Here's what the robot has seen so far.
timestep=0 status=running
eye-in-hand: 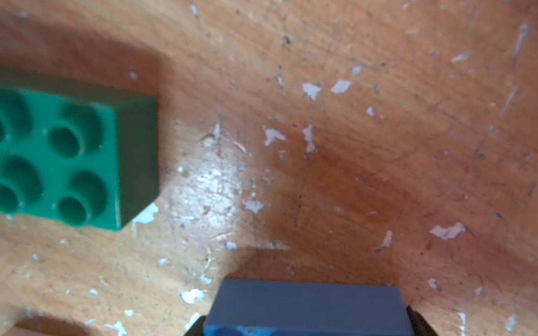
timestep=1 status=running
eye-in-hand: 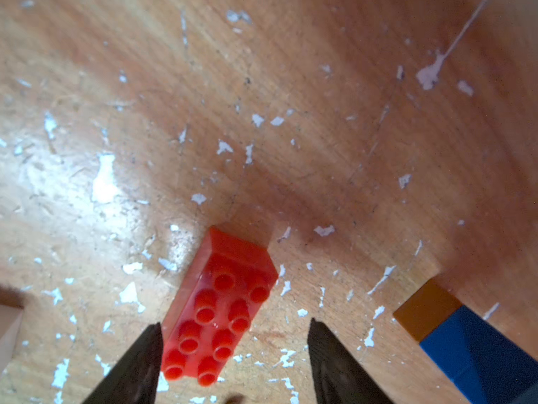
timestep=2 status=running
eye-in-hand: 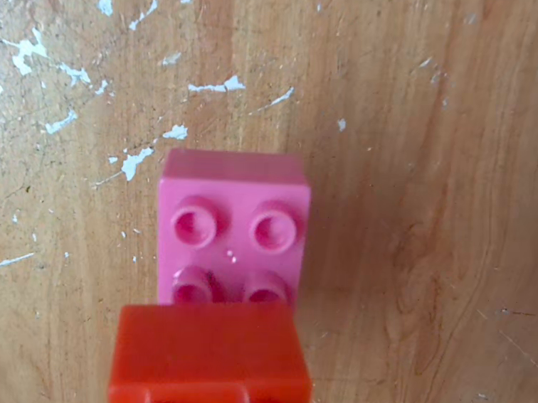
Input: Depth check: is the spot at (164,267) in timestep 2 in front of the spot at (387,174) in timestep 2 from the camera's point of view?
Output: yes
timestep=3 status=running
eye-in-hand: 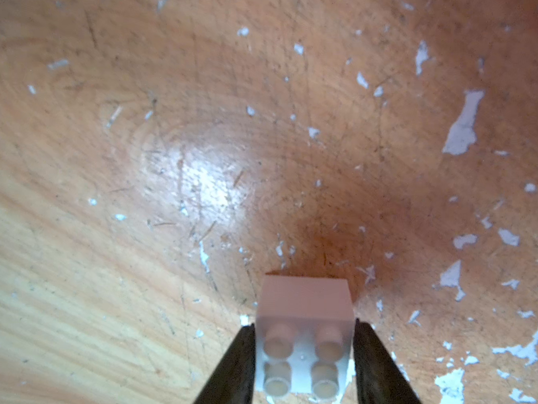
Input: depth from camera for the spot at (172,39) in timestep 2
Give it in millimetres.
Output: 177
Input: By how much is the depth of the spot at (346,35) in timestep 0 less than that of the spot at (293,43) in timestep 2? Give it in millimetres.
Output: 112
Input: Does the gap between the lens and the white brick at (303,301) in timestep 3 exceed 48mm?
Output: yes
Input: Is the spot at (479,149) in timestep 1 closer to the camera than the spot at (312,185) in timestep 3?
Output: no
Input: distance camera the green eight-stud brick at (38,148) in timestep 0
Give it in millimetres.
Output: 77
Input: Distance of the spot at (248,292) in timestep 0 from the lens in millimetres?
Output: 93
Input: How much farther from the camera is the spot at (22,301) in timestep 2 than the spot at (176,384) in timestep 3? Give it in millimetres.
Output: 84
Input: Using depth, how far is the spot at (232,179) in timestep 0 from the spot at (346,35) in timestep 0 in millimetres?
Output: 52
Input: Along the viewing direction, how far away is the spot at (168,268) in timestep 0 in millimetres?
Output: 106
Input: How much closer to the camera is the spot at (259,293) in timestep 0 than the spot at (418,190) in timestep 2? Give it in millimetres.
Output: 120
